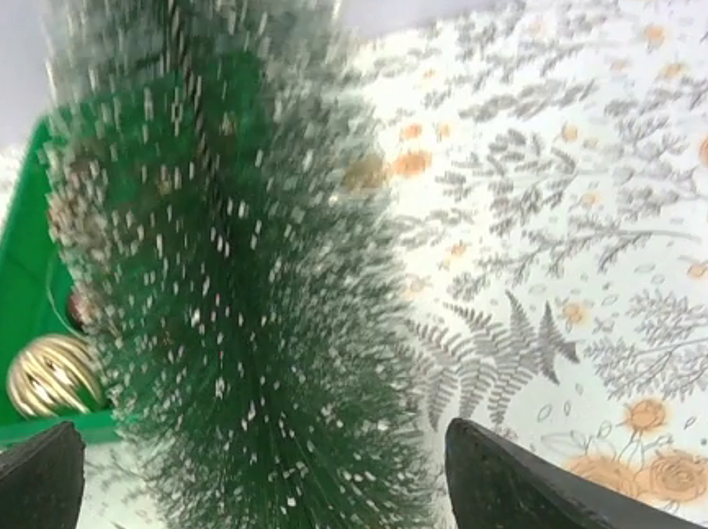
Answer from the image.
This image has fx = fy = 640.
<question>Scanning upward from the bottom edge of the image, which of the gold ball near (53, 371) or the tree near (223, 203) do you hit first?</question>
<answer>The gold ball</answer>
<question>Which way, left or right, would the gold ball near (53, 371) travel in the picture if someone kicked it straight at the tree near (223, 203)?</question>
<answer>Right</answer>
<question>Which direction, left or right from the camera's perspective, does the gold ball near (53, 371) travel if someone pushes it directly toward the tree near (223, 203)?</question>
<answer>Right</answer>
<question>Cutting a taut straight cable from the camera to each object, which object, the gold ball near (53, 371) or the tree near (223, 203), gets the longer cable?</question>
<answer>The gold ball</answer>
